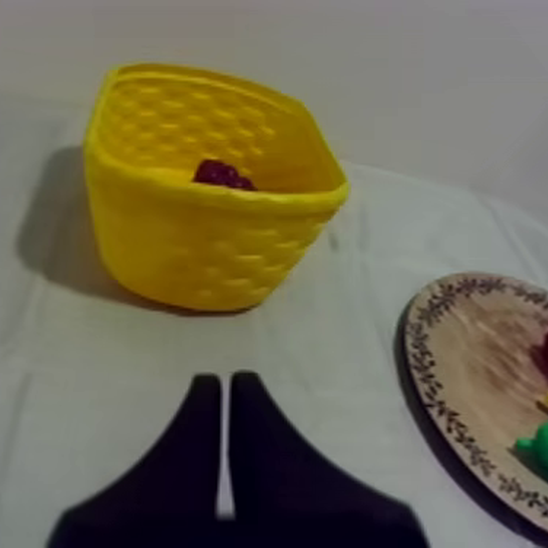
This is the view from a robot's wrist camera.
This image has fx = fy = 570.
range to the yellow basket near (188, 248): 14.8 in
object width the yellow basket near (188, 248): 6.7 in
